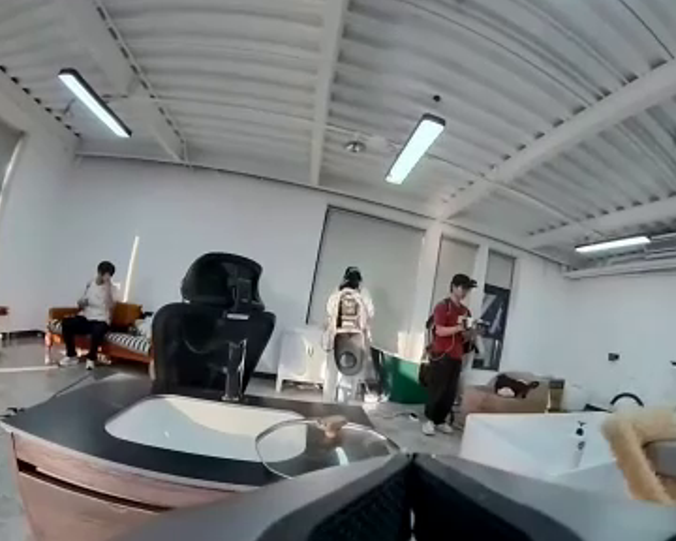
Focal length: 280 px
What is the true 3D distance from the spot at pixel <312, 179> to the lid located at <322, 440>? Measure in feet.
11.7ft
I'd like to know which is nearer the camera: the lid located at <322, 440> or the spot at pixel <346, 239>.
the lid located at <322, 440>
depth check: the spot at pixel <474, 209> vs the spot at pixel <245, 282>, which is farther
the spot at pixel <474, 209>
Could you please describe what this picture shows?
It shows a wide-angle view of a bright white room with a ribbed ceiling, where one person sits on a couch and two others stand beyond a black office chair and a dark countertop with a white basin and a clear glass lid.
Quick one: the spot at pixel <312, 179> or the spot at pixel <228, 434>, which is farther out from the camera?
the spot at pixel <312, 179>
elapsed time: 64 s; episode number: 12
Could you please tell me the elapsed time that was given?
64 seconds
